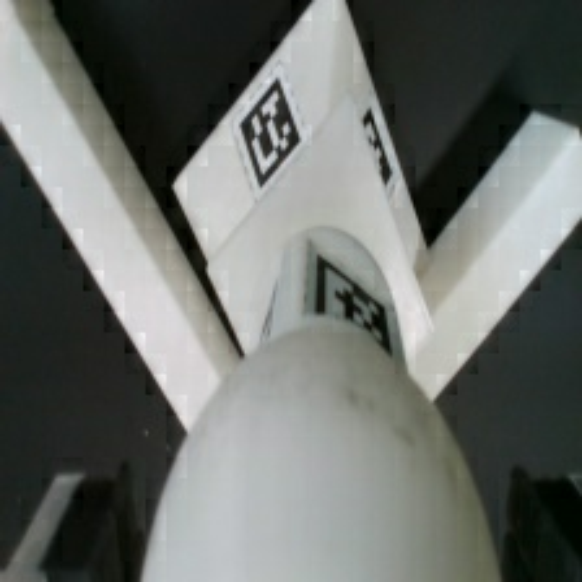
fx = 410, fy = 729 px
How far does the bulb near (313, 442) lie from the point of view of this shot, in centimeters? About 5.5 centimeters from the camera.
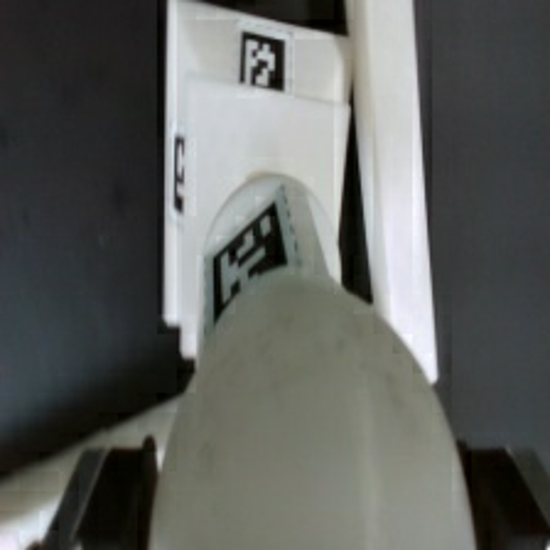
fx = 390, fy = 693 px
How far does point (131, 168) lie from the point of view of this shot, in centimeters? About 18.8 centimeters from the camera.
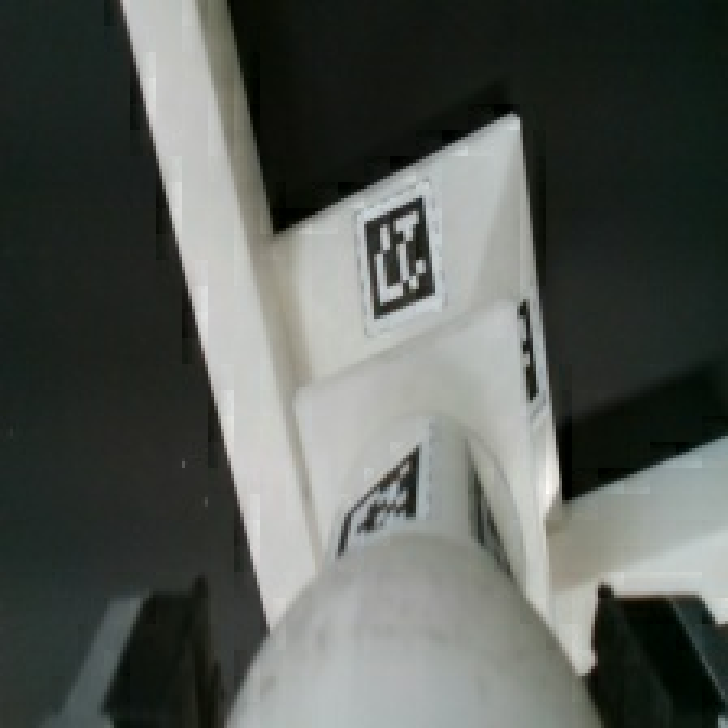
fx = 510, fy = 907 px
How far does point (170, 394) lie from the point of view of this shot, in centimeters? About 19.8 centimeters from the camera.
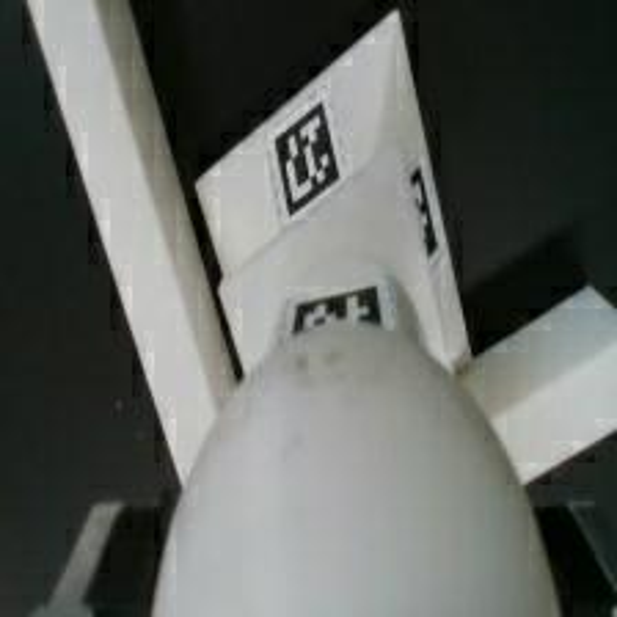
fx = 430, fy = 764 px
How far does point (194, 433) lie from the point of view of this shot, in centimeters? About 16.3 centimeters from the camera.
